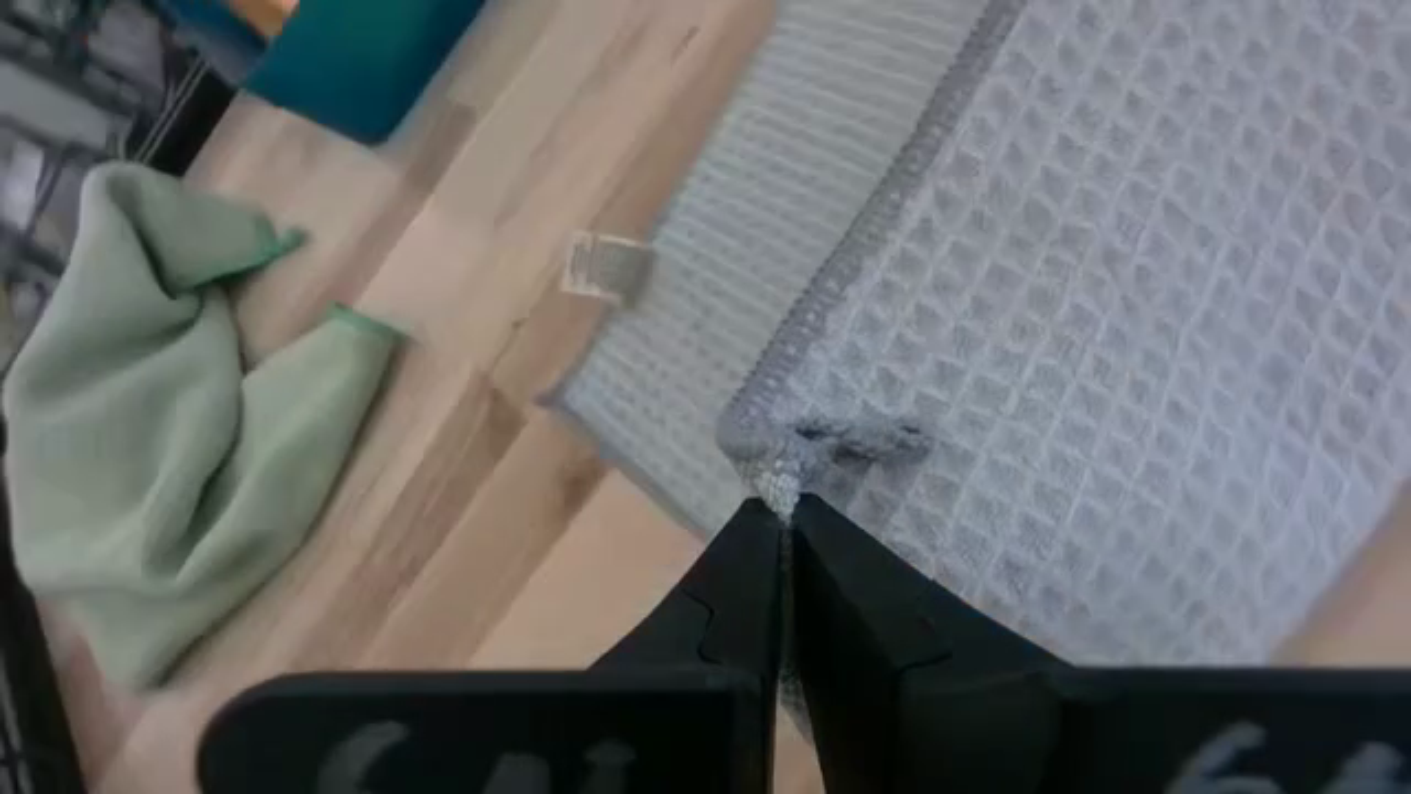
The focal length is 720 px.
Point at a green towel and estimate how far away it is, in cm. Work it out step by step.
Pixel: (153, 442)
Opposite edges: (79, 623), (264, 215)
Apparent span = √((264 - 79)² + (623 - 215)²) = 448 px
Physical span ≈ 22.1 cm
Distance from the camera = focal length · physical span / apparent span = 720 · 22.1 / 448 = 35.5 cm
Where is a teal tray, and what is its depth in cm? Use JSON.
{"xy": [353, 45], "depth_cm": 32.1}
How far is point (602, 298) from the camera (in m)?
0.265
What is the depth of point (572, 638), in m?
0.240
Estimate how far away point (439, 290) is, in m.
0.315
